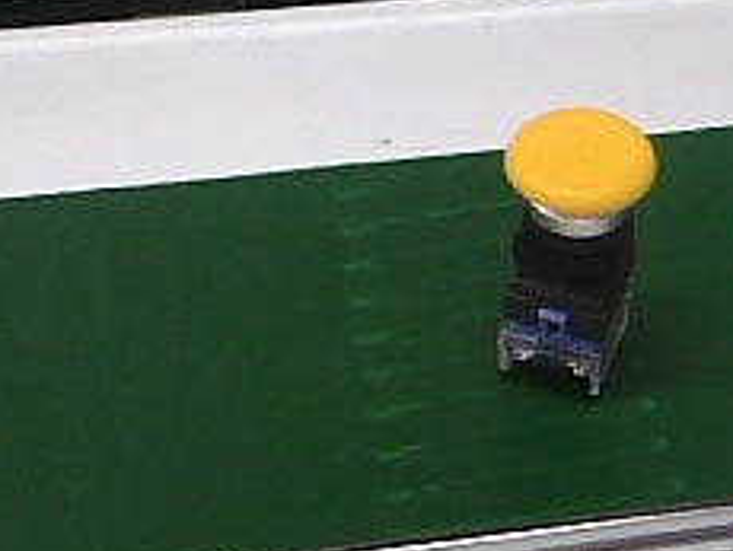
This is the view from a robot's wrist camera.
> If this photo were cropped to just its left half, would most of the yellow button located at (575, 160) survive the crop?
no
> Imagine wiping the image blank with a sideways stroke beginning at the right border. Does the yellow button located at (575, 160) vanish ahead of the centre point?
yes
